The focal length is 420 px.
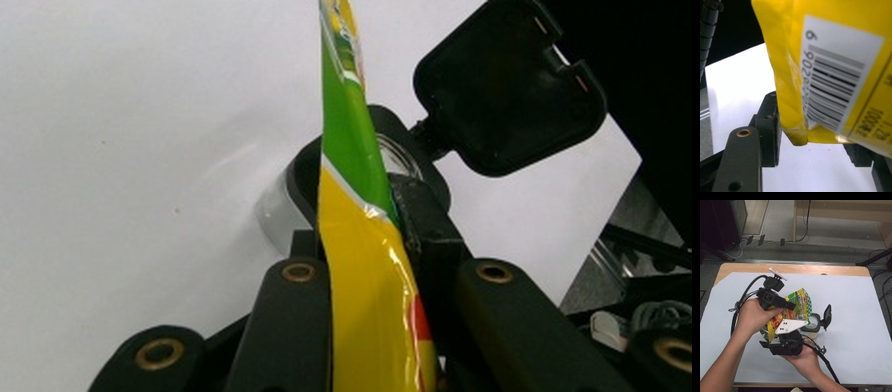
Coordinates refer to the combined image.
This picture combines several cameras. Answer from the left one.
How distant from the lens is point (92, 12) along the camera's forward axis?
0.25 m

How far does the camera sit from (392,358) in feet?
0.23

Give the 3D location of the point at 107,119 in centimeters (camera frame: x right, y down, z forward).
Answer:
(-14.2, -4.5, 24.1)

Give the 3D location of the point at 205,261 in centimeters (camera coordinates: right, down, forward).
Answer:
(-8.4, 3.9, 24.4)

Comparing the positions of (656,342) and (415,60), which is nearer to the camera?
(656,342)

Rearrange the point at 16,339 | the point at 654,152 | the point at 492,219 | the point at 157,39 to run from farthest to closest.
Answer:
the point at 654,152
the point at 492,219
the point at 157,39
the point at 16,339

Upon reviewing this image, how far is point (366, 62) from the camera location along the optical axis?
0.33 metres

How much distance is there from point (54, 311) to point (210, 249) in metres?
0.09

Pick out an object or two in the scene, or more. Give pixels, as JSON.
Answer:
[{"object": "bag", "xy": [345, 136]}]

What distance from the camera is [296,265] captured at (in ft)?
0.26

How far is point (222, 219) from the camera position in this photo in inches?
10.03

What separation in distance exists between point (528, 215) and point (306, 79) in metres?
0.22

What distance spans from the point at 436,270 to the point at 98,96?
0.791ft

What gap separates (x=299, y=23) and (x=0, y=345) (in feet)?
0.89

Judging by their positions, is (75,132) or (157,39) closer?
(75,132)

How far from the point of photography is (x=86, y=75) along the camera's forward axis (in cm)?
24.2

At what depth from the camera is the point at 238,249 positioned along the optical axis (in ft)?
0.83

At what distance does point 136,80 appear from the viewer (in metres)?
0.25
